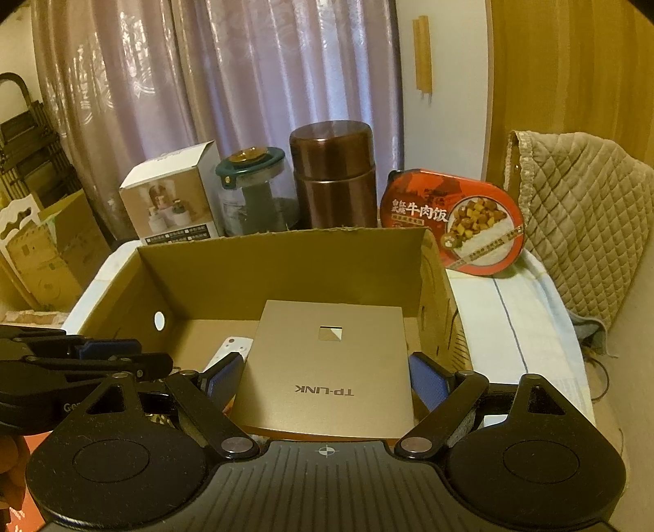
front-most of the gold TP-LINK box at (327, 364), pixel (440, 420) = Pixel (440, 420).
front-most of the quilted cover at (580, 217), pixel (98, 169) = The quilted cover at (580, 217).
front-most of pixel (253, 235), pixel (100, 215) = Pixel (253, 235).
front-most of pixel (139, 112), pixel (278, 326) = Pixel (278, 326).
pixel (459, 163) range from camera = 549 mm.
pixel (278, 326) / the quilted cover at (580, 217) distance = 527 mm.
